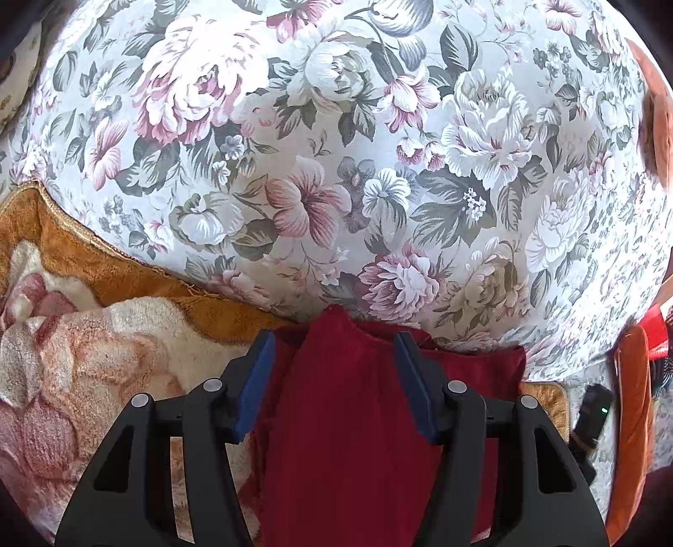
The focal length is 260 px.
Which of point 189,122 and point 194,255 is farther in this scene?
point 194,255

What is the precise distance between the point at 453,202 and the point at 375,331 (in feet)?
0.47

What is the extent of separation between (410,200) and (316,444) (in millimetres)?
200

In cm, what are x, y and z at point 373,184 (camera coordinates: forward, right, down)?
(18.6, 3.0, -6.8)

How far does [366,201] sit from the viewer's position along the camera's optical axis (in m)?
0.19

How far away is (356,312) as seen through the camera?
0.25 m

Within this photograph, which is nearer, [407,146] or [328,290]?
[407,146]

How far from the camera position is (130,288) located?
20.2 cm

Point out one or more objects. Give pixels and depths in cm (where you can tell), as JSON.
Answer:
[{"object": "floral sheet", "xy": [337, 147], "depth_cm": 17.3}, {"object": "green light", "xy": [604, 410]}, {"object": "dark red garment", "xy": [361, 404]}]

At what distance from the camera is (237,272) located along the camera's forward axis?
0.22 metres

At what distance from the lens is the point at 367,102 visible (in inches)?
6.29

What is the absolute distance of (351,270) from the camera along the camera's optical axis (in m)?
0.22

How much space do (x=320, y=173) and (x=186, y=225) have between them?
0.12m

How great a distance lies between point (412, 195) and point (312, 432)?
0.20m

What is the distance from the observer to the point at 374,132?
170 millimetres

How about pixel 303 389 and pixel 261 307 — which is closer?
pixel 303 389

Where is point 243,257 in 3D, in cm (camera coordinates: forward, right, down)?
(21.1, -7.6, -1.5)

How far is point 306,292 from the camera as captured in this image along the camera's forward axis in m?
0.23
